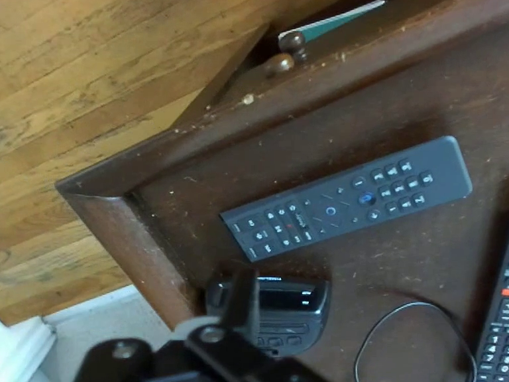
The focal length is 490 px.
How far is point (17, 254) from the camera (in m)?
1.322
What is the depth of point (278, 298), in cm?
38.4
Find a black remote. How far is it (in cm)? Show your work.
Location: (413, 179)
Opposite edges: (235, 238), (464, 163)
Span in pixels = √((464 - 235)² + (238 - 163)²) = 241 px
True span ≈ 17.0 cm
Distance from the camera = focal length × true span / span in pixels = 490 × 17.0 / 241 = 34.6 cm
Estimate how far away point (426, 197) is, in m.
0.325
